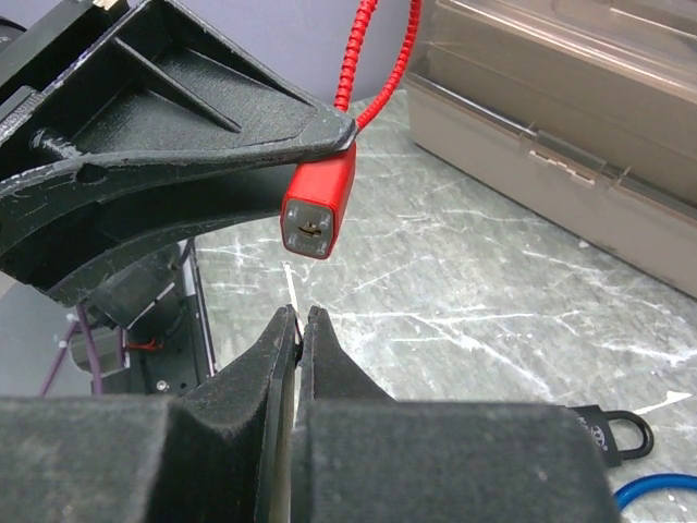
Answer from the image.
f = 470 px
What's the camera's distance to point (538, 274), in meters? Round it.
I'd say 0.54 m.

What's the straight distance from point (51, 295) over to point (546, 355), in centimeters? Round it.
It's about 45 cm.

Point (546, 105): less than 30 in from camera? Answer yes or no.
Yes

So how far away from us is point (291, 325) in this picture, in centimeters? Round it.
Somewhere near 13 cm.

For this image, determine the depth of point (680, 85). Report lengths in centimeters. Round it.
38 cm or so.

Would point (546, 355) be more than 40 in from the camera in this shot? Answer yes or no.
No

